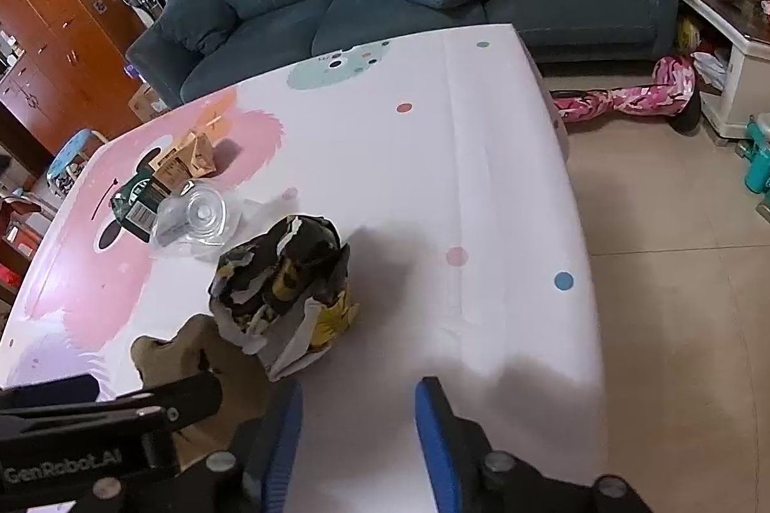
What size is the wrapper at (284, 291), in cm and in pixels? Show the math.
True size ≈ 6.7 cm
Edge pixels: (252, 238), (323, 354)
Size in pixels = √((323 - 252)² + (354 - 238)²) = 136 px
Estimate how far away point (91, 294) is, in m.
0.319
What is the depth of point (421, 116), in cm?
27.4
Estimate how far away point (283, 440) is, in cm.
9.2
